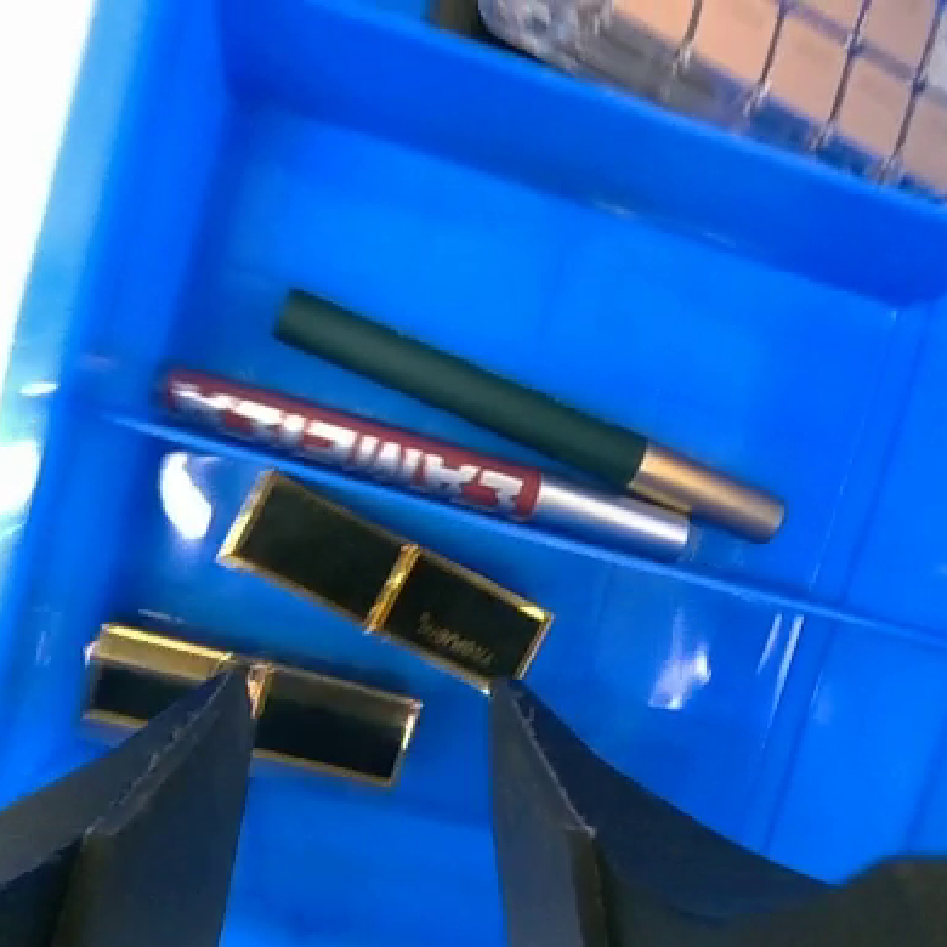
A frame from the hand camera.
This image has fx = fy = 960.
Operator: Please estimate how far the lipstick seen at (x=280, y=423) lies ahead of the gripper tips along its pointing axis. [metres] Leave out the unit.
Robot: 0.088
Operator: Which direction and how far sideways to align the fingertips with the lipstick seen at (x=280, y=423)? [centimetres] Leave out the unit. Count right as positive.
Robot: -2.3
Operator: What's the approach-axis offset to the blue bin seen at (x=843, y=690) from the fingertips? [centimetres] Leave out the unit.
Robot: 4.7
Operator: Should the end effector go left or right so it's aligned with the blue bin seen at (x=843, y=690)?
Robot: right
